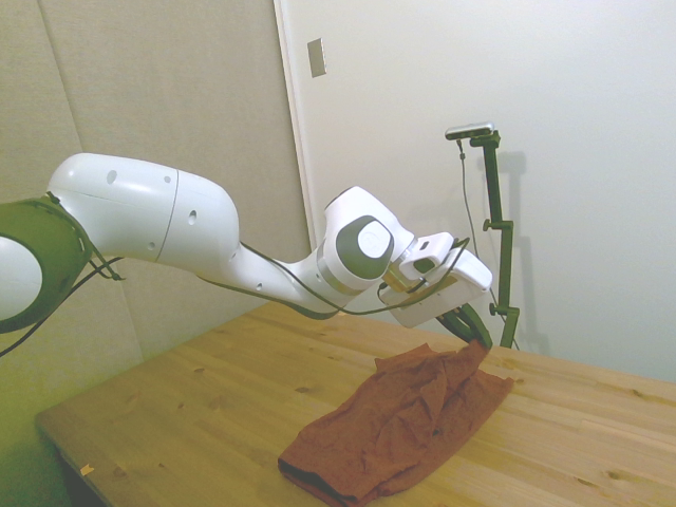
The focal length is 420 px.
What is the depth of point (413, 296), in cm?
68.9
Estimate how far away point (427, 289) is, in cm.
66.4
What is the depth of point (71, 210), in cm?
39.4
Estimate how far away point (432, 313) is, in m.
0.686
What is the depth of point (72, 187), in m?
0.397
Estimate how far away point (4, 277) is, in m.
0.323
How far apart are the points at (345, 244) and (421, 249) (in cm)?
13.7
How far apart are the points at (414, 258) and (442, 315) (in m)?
0.129
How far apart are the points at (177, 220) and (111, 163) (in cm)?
8.5
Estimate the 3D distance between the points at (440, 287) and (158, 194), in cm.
41.9
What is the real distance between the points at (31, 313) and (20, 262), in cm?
4.4
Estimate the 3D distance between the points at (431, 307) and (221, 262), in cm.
35.4
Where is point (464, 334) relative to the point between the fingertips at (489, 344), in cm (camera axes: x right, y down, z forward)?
-4.2, -1.8, -0.1
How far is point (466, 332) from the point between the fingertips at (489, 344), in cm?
4.7
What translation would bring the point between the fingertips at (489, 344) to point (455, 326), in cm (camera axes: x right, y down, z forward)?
-5.6, -3.0, -0.2
